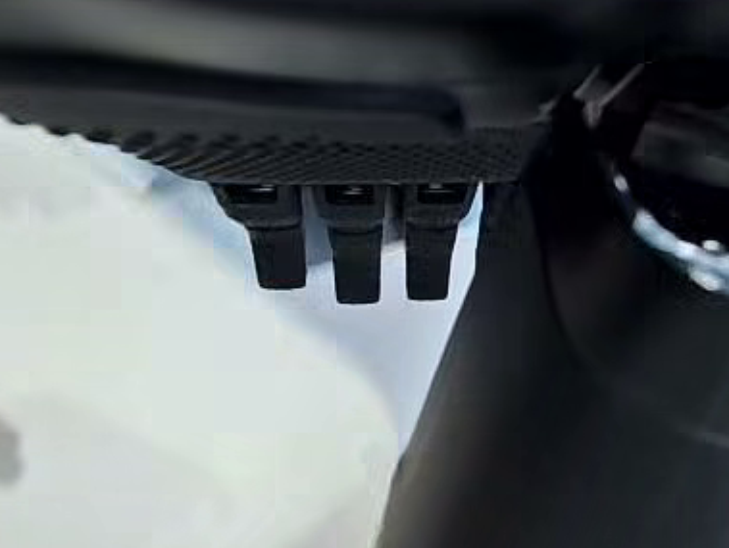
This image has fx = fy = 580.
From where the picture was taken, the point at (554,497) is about 0.071 meters away.
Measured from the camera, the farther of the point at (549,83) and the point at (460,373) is the point at (460,373).
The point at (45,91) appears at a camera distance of 0.066 meters.
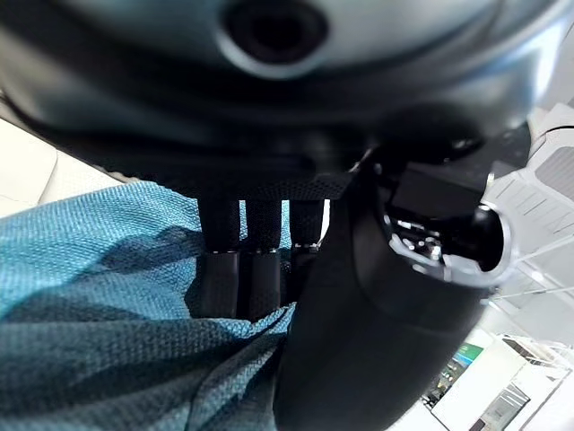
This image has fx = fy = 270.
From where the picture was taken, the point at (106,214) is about 0.095 meters away.
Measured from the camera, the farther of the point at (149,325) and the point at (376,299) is the point at (149,325).
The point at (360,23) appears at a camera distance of 0.044 meters.
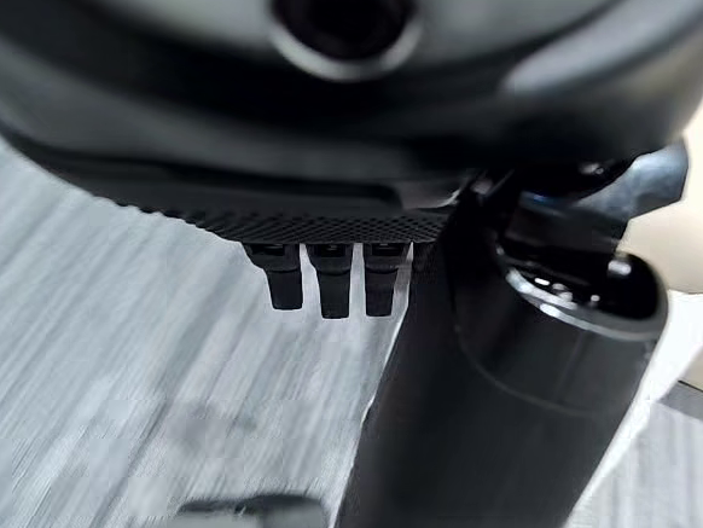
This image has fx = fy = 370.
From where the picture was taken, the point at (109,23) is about 0.049 meters away.
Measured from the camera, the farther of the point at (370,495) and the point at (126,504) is the point at (126,504).
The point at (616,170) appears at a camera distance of 0.057 meters.
